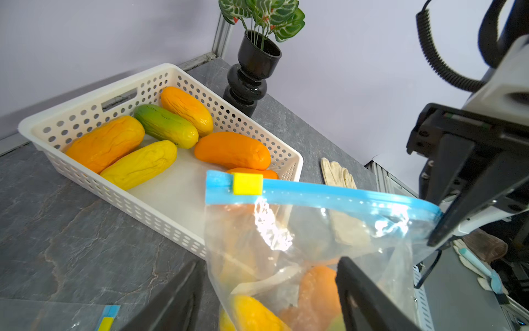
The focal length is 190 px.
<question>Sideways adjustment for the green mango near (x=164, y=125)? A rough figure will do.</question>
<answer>Left: 182 millimetres</answer>
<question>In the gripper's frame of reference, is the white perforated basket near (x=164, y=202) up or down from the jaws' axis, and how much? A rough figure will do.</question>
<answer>Down: 104 millimetres</answer>
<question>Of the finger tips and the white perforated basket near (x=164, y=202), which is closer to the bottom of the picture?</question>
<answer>The finger tips</answer>
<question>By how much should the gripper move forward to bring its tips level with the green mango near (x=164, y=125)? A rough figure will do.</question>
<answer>About 259 millimetres</answer>
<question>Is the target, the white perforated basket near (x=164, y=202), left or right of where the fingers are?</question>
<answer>Left</answer>
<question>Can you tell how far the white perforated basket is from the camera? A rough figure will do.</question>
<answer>About 305 millimetres</answer>
